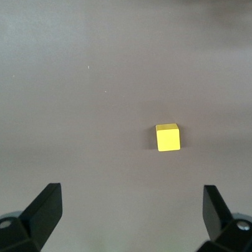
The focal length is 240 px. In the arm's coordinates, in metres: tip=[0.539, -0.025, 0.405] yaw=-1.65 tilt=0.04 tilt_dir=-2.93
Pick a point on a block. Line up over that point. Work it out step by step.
Block: at (167, 137)
Where the gripper would land: (142, 101)
Error right in the image ~ 0.056 m
Error up in the image ~ -0.074 m
Image right, in the arm's axes = (cos(yaw), sin(yaw)) = (cos(-1.65), sin(-1.65)) = (-0.079, -0.997)
Image up, in the arm's axes = (-sin(yaw), cos(yaw)) = (0.997, -0.079)
Move = error right * image right + error up * image up = 0.056 * (-0.079, -0.997) + (-0.074) * (0.997, -0.079) = (-0.078, -0.050) m
Target = tip + move = (0.539, -0.025) + (-0.078, -0.050) = (0.461, -0.075) m
Distance to move = sqrt((-0.078)**2 + (-0.050)**2) = 0.093 m
Lined up already (within 0.02 m)? 0.093 >= 0.02, so no
